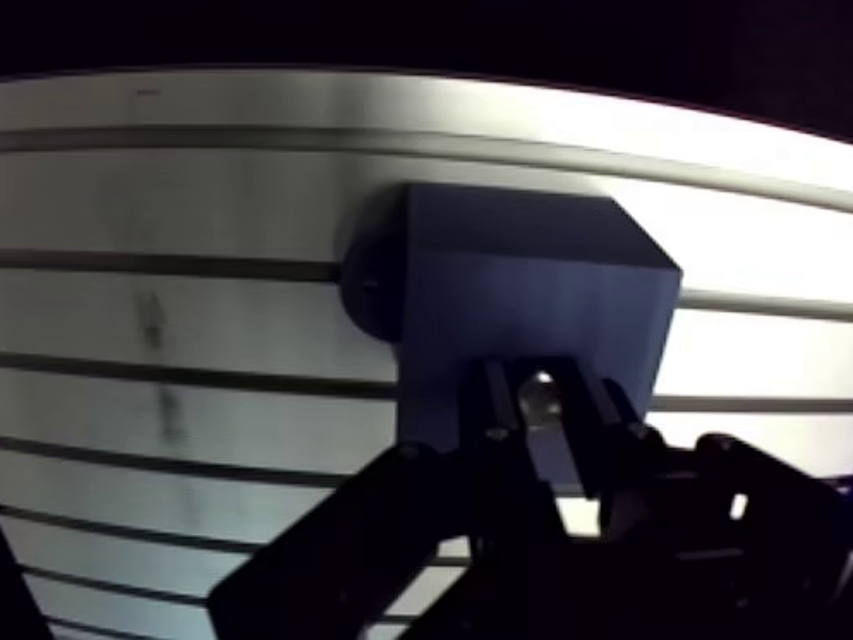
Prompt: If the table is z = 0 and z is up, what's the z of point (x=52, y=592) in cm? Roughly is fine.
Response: about 0 centimetres

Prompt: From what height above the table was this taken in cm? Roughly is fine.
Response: about 22 centimetres

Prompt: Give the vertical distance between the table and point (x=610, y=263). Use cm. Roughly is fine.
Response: about 7 centimetres

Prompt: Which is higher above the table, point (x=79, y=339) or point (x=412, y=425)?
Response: point (x=412, y=425)

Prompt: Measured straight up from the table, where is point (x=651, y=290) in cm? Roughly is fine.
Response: about 7 centimetres

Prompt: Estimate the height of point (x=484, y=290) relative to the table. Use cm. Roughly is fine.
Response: about 7 centimetres

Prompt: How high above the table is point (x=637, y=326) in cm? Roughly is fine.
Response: about 7 centimetres

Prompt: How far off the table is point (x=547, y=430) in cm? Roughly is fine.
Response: about 8 centimetres

